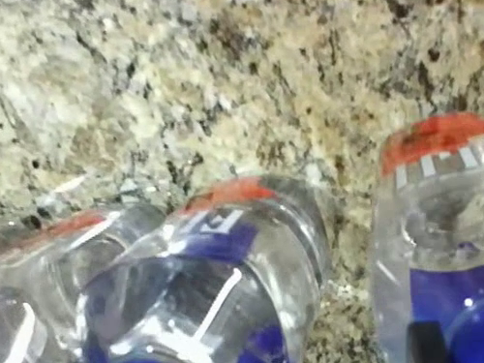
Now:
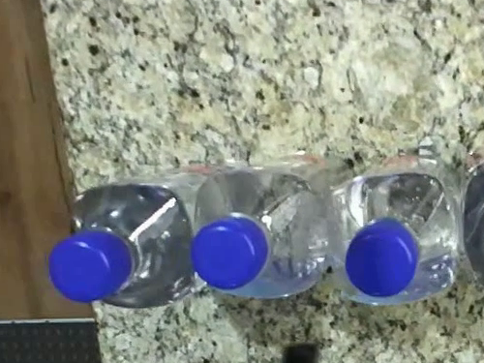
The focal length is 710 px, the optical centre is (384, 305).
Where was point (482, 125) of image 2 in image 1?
[197, 157]
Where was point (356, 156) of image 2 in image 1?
[41, 211]
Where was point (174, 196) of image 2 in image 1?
out of view
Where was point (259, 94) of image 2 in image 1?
out of view
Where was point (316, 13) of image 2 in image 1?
out of view
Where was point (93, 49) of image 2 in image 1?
out of view
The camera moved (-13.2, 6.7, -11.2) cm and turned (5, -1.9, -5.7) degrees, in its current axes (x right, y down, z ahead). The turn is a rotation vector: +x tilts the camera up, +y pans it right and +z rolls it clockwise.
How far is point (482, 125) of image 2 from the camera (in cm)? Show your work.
Same point in image 1: (197, 157)
Lens distortion: small
Without the rotation = (197, 157) rotated by (-5, 1.9, 5.7) degrees = (237, 205)
Disparity in x = 237 - 482 = -245 px
Pixels from centre = 237 - 384 = -147 px
Depth = (focal length × move right - pixels from centre × move ahead) / disparity = (710 × (-13.2) - (-147) × (-11.2)) / (-245) = (-9372 - 1646.4) / (-245) = -11018.4 / (-245) = 45.0 cm
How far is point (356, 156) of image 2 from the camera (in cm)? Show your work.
Same point in image 1: (41, 211)
Lens distortion: small
Without the rotation = (41, 211) rotated by (-5, 1.9, 5.7) degrees = (80, 243)
Disparity in x = 80 - 356 = -276 px
Pixels from centre = 80 - 384 = -304 px
Depth = (focal length × move right - pixels from centre × move ahead) / disparity = (710 × (-13.2) - (-304) × (-11.2)) / (-276) = (-9372 - 3404.8) / (-276) = -12776.8 / (-276) = 46.3 cm
